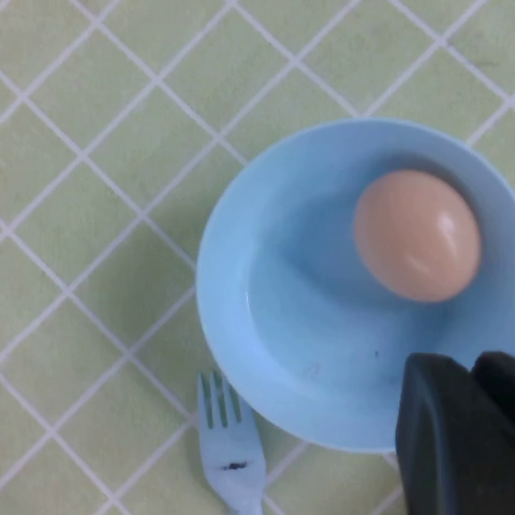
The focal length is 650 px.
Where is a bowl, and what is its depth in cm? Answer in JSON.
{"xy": [289, 312], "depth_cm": 28.5}
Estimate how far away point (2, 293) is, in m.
0.31
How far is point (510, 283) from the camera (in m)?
0.25
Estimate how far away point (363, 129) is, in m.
0.25
